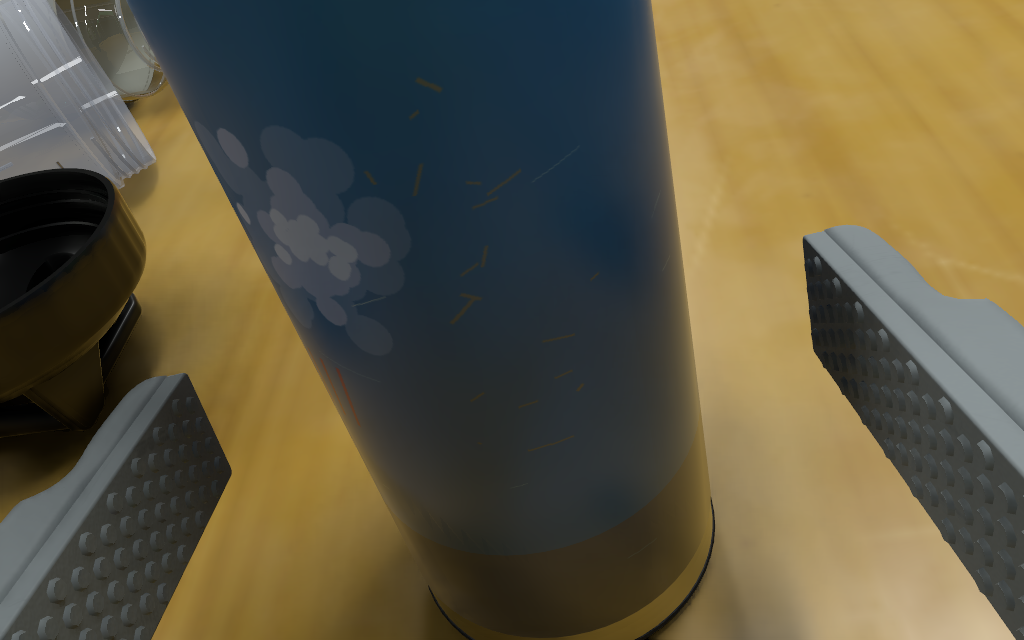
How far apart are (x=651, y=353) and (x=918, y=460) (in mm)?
44

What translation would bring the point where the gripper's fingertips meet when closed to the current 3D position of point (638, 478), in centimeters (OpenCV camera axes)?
(2.4, 2.0, 0.1)

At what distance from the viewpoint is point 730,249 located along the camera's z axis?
0.268 metres

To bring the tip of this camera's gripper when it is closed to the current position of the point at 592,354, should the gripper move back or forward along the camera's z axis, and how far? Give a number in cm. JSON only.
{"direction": "back", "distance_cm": 2.0}

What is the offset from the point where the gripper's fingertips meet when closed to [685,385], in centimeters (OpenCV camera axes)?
(3.3, 0.4, 0.5)

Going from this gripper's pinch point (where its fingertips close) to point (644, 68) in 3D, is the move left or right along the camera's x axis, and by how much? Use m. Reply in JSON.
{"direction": "right", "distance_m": 0.020}

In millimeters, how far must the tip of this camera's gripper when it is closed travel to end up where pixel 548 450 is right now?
20

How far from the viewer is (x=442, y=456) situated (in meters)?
0.136

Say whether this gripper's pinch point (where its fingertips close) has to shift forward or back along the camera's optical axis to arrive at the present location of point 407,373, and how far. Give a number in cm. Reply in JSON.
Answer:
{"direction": "back", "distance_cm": 2.2}

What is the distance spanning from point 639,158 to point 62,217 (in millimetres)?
257

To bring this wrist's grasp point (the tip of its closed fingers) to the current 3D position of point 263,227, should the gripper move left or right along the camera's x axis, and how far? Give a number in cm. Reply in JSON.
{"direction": "left", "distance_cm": 3.2}

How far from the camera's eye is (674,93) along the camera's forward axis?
0.354m

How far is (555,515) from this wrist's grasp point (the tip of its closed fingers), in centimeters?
2.8

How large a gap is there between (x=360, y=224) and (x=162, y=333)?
0.225m

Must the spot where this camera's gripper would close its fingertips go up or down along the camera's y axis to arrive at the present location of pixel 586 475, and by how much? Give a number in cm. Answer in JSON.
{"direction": "down", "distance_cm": 1.8}

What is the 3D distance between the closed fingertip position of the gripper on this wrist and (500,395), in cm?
2.1

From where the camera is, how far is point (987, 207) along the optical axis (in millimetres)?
256

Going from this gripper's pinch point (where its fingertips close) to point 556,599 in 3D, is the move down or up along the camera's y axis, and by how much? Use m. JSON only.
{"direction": "down", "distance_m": 0.045}

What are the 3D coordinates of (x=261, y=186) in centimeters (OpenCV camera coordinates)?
(-3.2, -1.7, 10.9)

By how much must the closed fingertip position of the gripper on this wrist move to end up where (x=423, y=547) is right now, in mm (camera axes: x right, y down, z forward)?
(-15, 36, 17)
